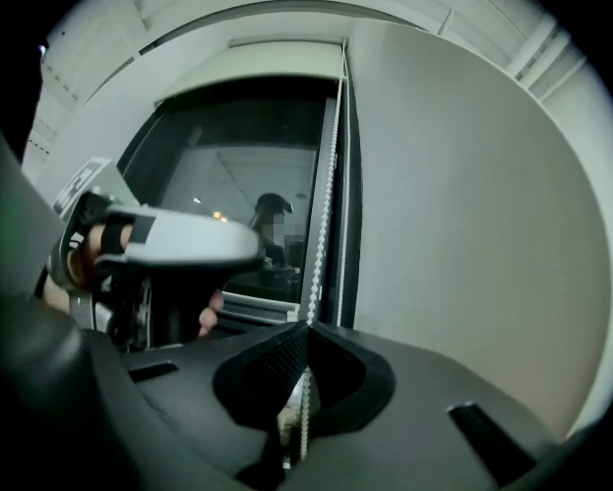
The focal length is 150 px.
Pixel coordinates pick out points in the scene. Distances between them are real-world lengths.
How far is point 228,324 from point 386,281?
26.7 centimetres

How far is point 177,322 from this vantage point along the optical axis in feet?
0.29

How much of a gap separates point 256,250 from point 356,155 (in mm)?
291

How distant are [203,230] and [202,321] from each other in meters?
0.07

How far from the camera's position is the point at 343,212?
246 millimetres

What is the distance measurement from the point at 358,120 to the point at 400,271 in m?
0.38

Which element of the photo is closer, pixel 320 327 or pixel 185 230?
pixel 185 230

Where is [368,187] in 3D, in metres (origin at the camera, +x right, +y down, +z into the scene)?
(0.107, -0.100, 0.236)

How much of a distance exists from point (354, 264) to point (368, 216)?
0.260 ft

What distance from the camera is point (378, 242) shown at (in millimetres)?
192

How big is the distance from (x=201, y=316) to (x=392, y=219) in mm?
219

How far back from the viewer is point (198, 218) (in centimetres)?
7.5

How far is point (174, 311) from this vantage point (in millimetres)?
89

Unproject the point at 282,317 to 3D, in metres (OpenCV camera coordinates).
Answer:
(-0.042, 0.127, 0.247)

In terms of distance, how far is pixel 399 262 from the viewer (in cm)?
14.7

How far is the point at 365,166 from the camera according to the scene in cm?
25.1

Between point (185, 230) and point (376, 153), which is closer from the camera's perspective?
point (185, 230)

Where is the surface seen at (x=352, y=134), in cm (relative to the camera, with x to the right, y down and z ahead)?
(10.5, -25.2, 28.2)

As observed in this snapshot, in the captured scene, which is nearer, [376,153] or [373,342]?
[373,342]

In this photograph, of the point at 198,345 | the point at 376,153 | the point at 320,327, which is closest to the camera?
the point at 198,345

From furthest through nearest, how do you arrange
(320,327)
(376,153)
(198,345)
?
(376,153), (320,327), (198,345)

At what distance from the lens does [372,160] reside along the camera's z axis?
22.9 centimetres

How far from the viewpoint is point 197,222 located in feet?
0.24
